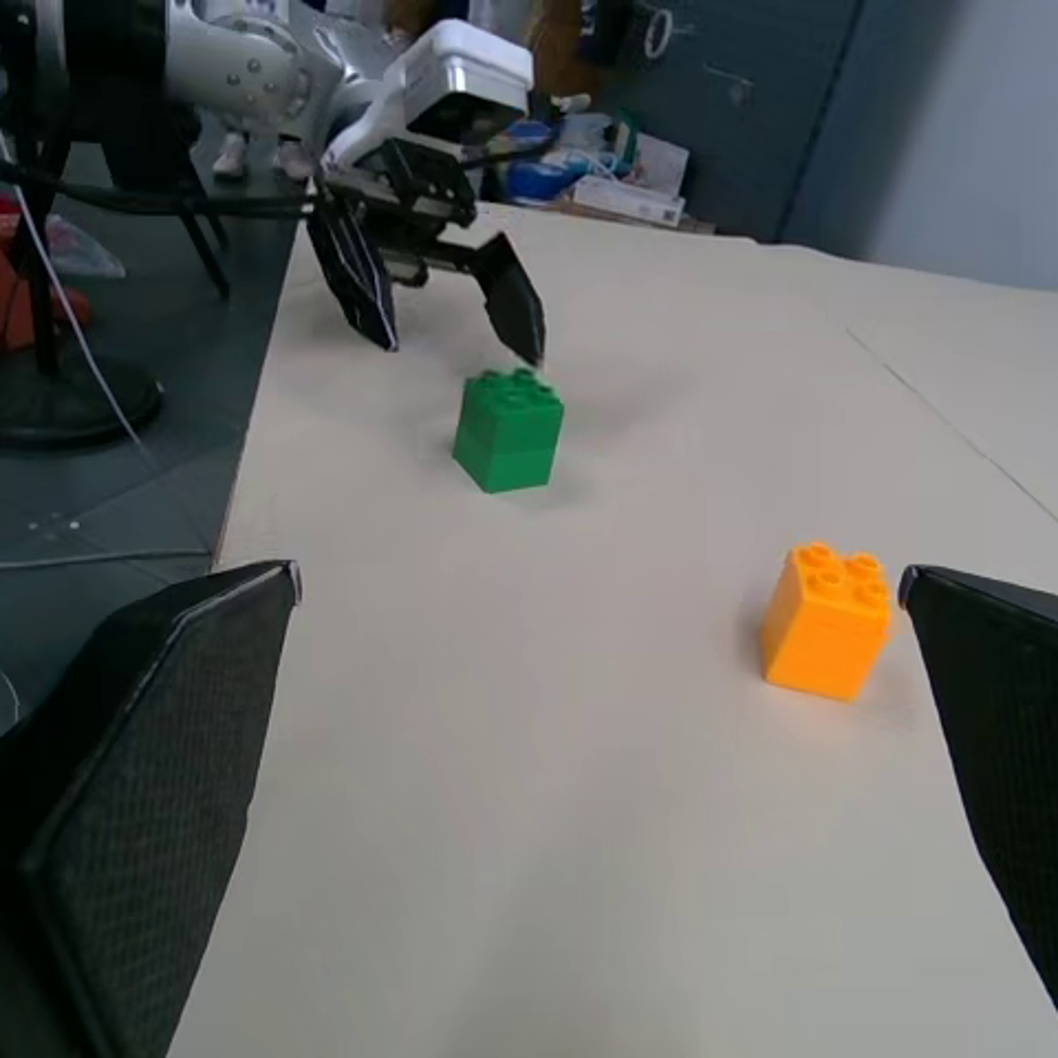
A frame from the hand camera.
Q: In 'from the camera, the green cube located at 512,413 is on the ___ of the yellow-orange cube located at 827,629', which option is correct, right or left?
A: Left
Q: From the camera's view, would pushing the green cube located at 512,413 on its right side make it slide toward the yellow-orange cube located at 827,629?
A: No
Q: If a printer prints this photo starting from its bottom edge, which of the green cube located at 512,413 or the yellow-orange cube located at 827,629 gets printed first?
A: The yellow-orange cube
